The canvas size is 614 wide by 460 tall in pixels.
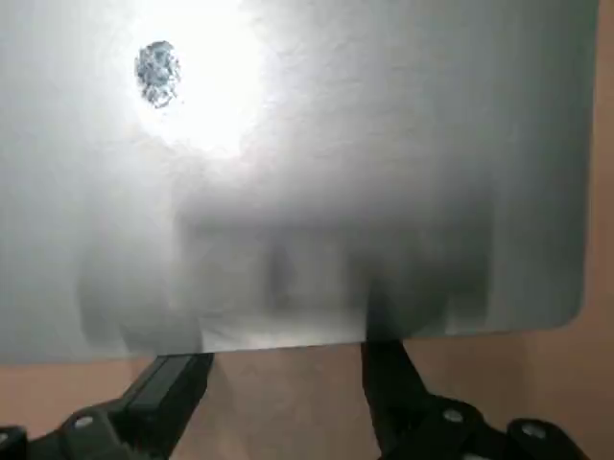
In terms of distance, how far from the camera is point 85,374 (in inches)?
7.76

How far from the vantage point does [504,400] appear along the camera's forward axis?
206 millimetres

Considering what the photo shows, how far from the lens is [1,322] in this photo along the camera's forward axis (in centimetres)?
18.2

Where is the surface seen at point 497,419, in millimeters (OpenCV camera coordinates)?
(106, 105, 209)

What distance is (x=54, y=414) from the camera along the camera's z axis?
0.202m

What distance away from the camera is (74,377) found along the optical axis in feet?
0.647

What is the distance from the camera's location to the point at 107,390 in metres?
0.200

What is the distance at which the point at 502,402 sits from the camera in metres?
0.207

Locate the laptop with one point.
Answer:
[307,173]

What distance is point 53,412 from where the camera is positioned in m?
0.201
